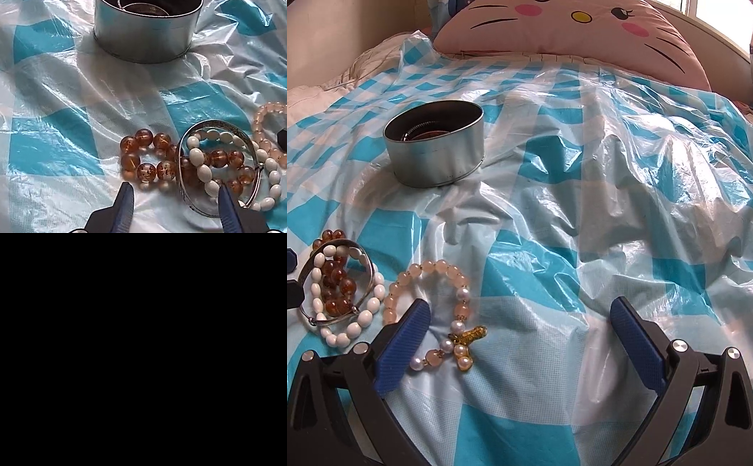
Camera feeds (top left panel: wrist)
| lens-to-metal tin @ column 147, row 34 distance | 0.19 m |
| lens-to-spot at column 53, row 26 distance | 0.22 m |
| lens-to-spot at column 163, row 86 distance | 0.19 m |
